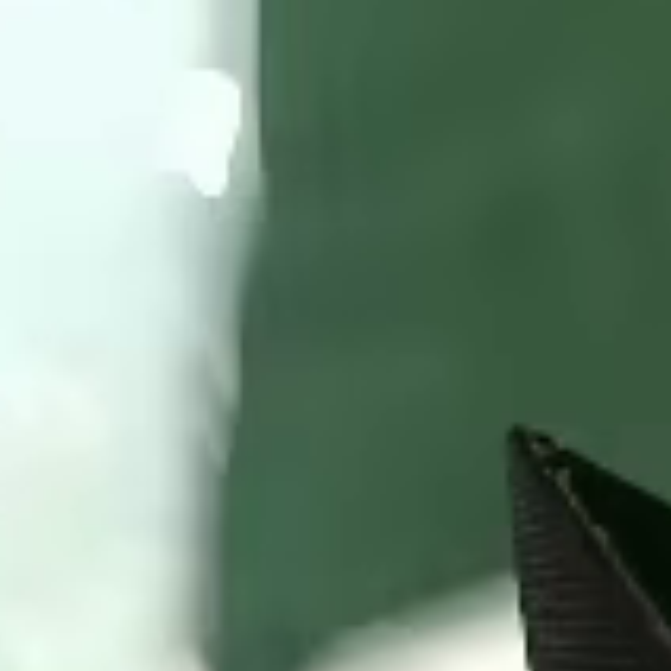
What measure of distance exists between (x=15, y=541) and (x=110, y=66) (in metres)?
0.112

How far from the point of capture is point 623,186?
322 millimetres

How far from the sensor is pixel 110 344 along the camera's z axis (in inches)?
11.27

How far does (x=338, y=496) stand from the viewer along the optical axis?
351 mm

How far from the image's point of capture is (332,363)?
1.044ft

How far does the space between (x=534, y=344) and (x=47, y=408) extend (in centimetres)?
11.5

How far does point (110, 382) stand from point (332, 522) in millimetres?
83

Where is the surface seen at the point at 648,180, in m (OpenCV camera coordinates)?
(0.066, -0.033, 0.324)

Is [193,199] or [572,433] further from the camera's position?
[572,433]

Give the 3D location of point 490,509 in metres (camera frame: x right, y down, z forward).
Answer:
(0.038, 0.043, 0.383)

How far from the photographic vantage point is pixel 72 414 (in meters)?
0.294

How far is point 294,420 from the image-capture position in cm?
32.6

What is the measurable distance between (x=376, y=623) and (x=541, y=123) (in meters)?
0.154

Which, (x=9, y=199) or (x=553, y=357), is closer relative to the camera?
(x=9, y=199)

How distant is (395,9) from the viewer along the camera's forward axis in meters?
0.263

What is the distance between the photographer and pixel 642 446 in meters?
0.394

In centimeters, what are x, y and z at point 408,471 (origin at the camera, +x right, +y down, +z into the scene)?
(1.7, 3.1, 35.6)

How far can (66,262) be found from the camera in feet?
0.879

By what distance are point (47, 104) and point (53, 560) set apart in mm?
115

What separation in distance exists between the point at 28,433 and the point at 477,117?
10.5 centimetres
